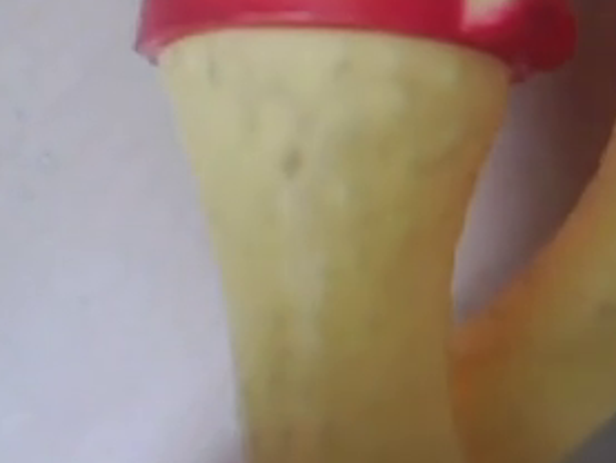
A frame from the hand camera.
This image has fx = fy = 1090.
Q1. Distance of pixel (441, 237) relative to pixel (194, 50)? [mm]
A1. roughly 32 millimeters

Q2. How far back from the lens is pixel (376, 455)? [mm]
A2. roughly 113 millimeters

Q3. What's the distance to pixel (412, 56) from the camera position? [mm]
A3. roughly 108 millimeters

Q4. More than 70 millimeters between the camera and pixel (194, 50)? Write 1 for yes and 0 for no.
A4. 1

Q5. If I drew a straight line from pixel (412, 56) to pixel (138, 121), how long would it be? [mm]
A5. roughly 85 millimeters

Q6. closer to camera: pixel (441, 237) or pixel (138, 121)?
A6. pixel (441, 237)

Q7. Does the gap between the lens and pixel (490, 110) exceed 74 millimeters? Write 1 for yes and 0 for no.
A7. 1

